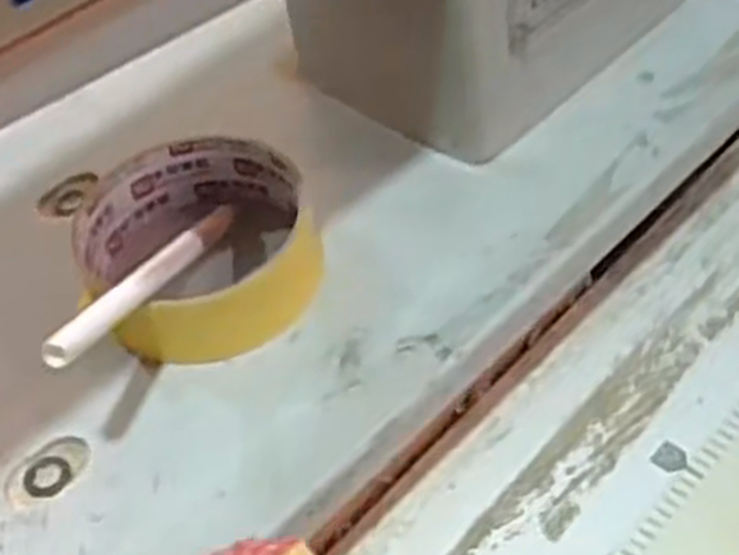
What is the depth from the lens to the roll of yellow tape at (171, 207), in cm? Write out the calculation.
Edge pixels: (71, 248), (322, 248)
Actual size across the view ≈ 8.7 cm
Size in pixels = 322 − 71 = 251 px
Focal length ≈ 1050 px
Depth = focal length × actual size ÷ size in pixels = 1050 × 8.7 ÷ 251 = 36.4 cm
